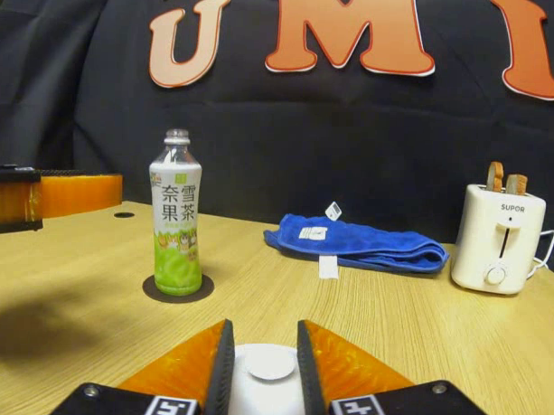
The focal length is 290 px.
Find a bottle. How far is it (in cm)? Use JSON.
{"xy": [175, 227], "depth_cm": 30.3}
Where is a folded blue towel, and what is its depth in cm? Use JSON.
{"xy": [359, 243], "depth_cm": 46.8}
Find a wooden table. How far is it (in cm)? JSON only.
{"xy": [450, 353], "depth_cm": 19.7}
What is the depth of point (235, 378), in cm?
10.3
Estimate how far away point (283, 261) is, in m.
0.45
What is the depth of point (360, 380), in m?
0.08
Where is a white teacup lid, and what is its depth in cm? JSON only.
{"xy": [266, 400], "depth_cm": 8.8}
